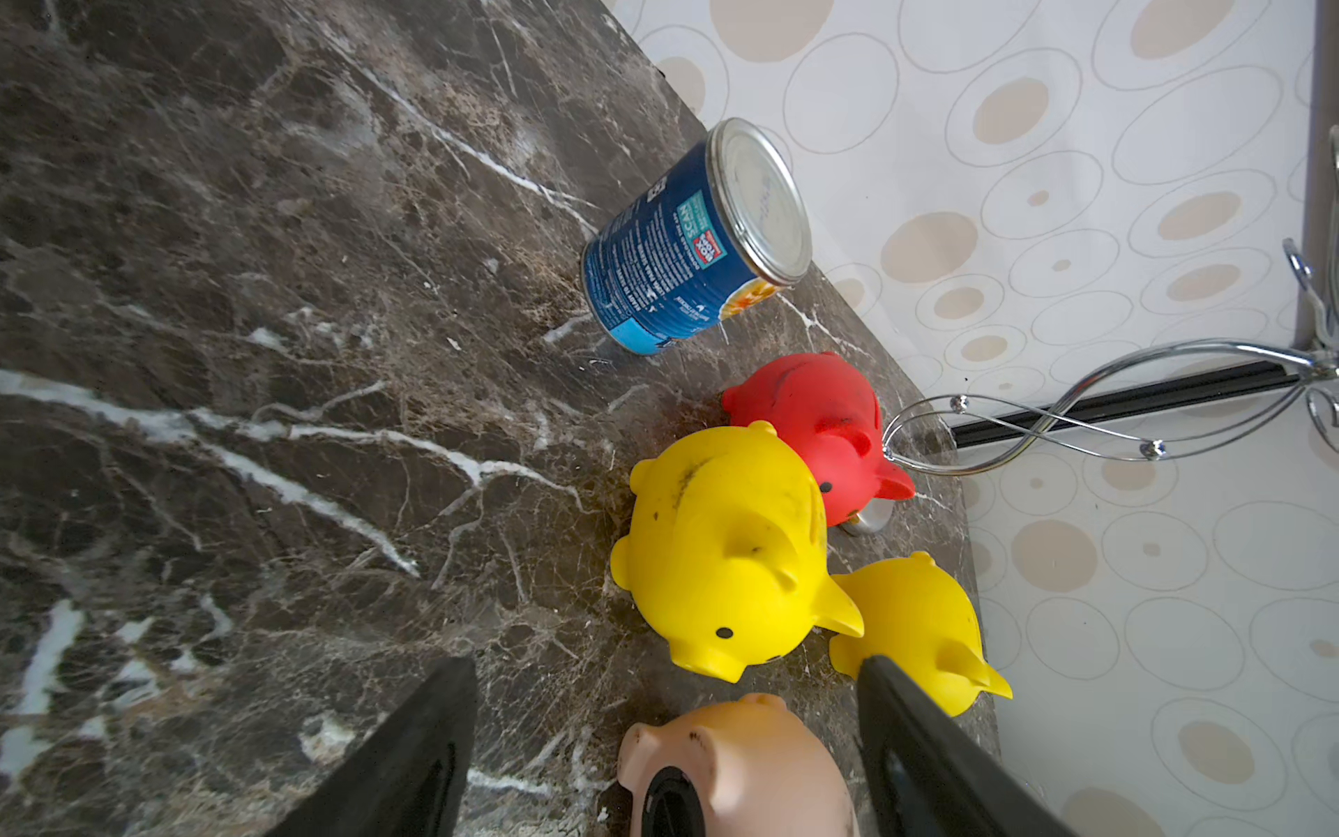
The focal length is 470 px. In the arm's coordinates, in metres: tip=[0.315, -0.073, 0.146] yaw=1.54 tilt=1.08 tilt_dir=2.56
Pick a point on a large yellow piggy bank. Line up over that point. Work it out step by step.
Large yellow piggy bank: at (718, 562)
Going straight down, the gripper lands at: (422, 651)
Offset right in the picture ~ 0.086 m
Offset up in the picture ~ 0.033 m
Picture right, in the arm's axes = (cos(yaw), sin(yaw)) = (cos(1.54), sin(1.54)) = (0.031, 1.000)
Picture up, in the arm's axes = (-sin(yaw), cos(yaw)) = (-1.000, 0.031)
Move = offset right * picture right + offset up * picture up = 0.086 * (0.031, 1.000) + 0.033 * (-1.000, 0.031) = (-0.030, 0.087) m
Goal = tip + move = (0.315, -0.073) + (-0.030, 0.087) = (0.285, 0.014) m
Distance to move = sqrt((-0.030)**2 + 0.087**2) = 0.092 m
Already lined up (within 0.02 m)? 0.092 >= 0.02, so no
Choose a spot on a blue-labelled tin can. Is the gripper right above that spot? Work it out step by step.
Blue-labelled tin can: at (708, 245)
Going straight down, the gripper lands at: (422, 651)
Offset right in the picture ~ 0.070 m
Offset up in the picture ~ 0.170 m
Picture right, in the arm's axes = (cos(yaw), sin(yaw)) = (cos(1.54), sin(1.54)) = (0.031, 1.000)
Picture up, in the arm's axes = (-sin(yaw), cos(yaw)) = (-1.000, 0.031)
Move = offset right * picture right + offset up * picture up = 0.070 * (0.031, 1.000) + 0.170 * (-1.000, 0.031) = (-0.168, 0.075) m
Goal = tip + move = (0.315, -0.073) + (-0.168, 0.075) = (0.147, 0.002) m
Distance to move = sqrt((-0.168)**2 + 0.075**2) = 0.184 m
Lined up (within 0.02 m)? 0.184 >= 0.02, so no
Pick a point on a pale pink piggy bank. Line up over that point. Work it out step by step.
Pale pink piggy bank: at (732, 771)
Going straight down, the gripper lands at: (422, 651)
Offset right in the picture ~ 0.103 m
Offset up in the picture ~ -0.043 m
Picture right, in the arm's axes = (cos(yaw), sin(yaw)) = (cos(1.54), sin(1.54)) = (0.031, 1.000)
Picture up, in the arm's axes = (-sin(yaw), cos(yaw)) = (-1.000, 0.031)
Move = offset right * picture right + offset up * picture up = 0.103 * (0.031, 1.000) + (-0.043) * (-1.000, 0.031) = (0.046, 0.102) m
Goal = tip + move = (0.315, -0.073) + (0.046, 0.102) = (0.361, 0.029) m
Distance to move = sqrt(0.046**2 + 0.102**2) = 0.112 m
Already lined up (within 0.02 m)? 0.112 >= 0.02, so no
